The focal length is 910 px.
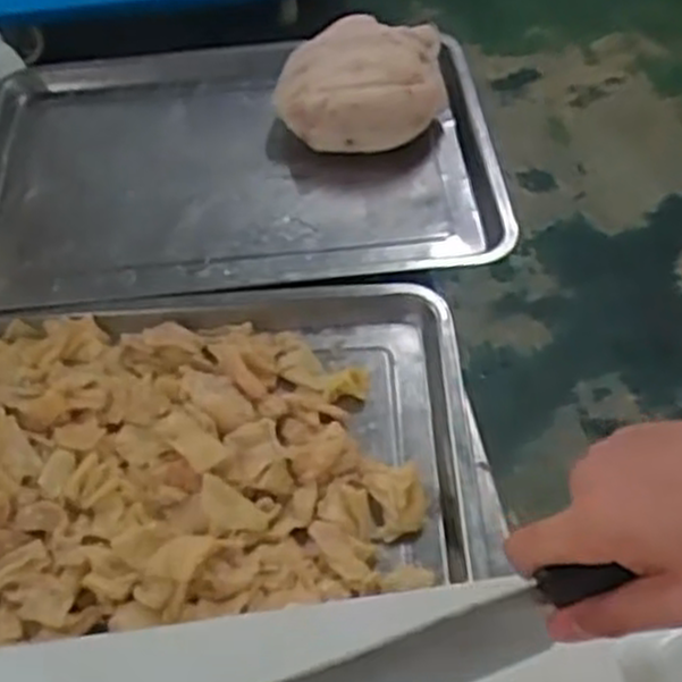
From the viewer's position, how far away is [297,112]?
33.08 inches

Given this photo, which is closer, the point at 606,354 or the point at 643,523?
the point at 643,523

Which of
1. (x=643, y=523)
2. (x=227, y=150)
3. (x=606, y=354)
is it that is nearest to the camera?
(x=643, y=523)

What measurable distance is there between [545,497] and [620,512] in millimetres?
1178

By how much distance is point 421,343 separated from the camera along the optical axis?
70.2cm

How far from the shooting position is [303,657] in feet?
1.550

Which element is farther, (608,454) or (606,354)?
(606,354)

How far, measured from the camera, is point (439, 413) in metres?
0.671

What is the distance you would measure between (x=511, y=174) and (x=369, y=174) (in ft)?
4.219

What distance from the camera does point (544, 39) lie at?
259.4 centimetres

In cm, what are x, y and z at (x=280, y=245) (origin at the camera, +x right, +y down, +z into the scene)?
(-5.2, -8.2, 77.7)

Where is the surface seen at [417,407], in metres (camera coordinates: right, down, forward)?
(0.055, 0.049, 0.671)

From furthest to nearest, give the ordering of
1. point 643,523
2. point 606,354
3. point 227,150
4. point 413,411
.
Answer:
point 606,354
point 227,150
point 413,411
point 643,523

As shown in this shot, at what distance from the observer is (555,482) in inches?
59.71

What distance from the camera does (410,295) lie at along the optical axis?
0.717 m

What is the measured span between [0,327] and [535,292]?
128.2 centimetres

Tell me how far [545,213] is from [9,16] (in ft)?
5.633

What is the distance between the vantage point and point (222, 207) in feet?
2.694

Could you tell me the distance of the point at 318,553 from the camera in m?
0.599

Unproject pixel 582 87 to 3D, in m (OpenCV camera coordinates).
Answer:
(0.603, -0.632, 2.262)

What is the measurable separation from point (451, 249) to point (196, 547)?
0.339m

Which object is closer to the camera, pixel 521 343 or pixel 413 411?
pixel 413 411
